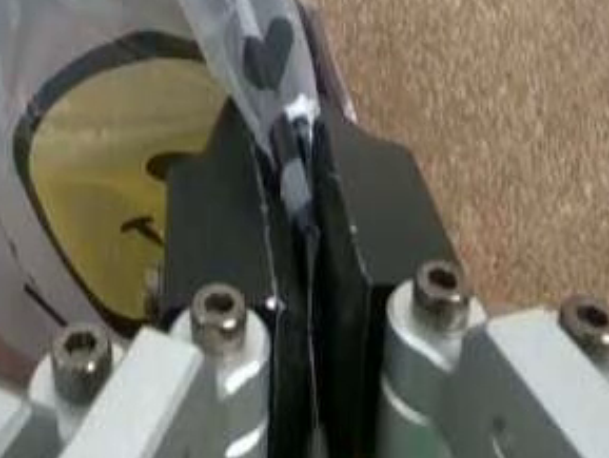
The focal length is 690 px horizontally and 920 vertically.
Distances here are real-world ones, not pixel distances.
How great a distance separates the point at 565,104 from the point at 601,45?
0.097 ft

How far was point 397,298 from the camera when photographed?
0.092 m

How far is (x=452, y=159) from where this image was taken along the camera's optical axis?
15.13 inches

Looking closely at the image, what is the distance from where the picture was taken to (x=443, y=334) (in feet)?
0.297

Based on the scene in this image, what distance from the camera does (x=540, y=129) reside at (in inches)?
14.72

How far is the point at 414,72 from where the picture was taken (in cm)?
40.2

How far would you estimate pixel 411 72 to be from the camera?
0.402 m

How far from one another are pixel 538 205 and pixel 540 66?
0.192 feet

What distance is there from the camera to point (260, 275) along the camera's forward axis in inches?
3.77

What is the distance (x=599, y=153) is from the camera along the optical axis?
36.2cm

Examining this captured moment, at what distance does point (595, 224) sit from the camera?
0.355 m

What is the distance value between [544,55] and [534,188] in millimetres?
57

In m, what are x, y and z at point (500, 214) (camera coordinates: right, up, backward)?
(0.098, 0.007, -0.370)

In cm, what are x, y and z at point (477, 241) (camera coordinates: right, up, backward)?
(8.6, -0.4, -37.0)

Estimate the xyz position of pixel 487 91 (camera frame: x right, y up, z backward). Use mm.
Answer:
(97, 57, -387)
